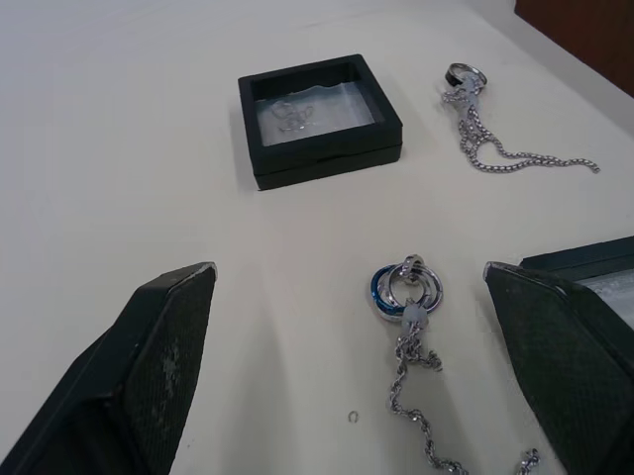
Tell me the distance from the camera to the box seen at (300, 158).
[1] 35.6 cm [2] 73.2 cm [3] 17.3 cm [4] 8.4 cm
3
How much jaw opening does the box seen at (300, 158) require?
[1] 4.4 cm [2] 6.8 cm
2
